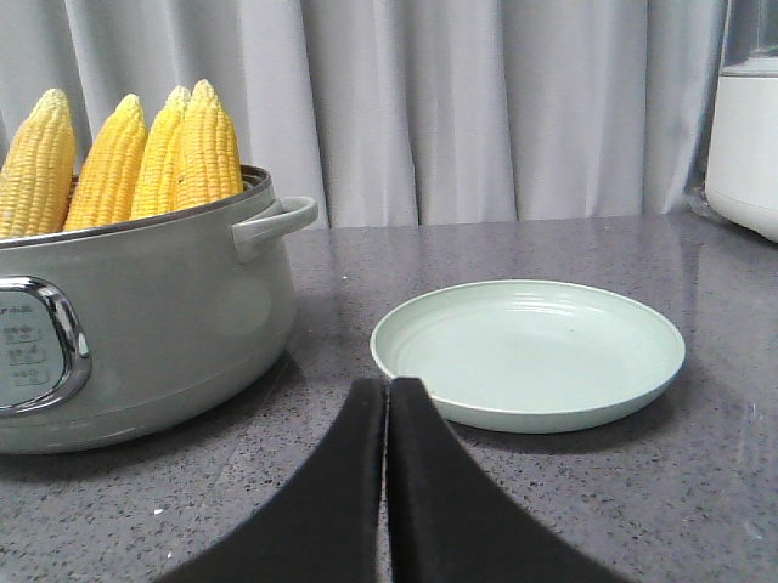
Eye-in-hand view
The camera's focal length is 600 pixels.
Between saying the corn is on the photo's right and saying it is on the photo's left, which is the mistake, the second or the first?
The first.
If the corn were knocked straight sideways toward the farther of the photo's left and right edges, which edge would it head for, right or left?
Right.
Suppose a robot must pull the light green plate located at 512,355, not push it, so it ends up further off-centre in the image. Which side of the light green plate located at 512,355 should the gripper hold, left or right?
Right.
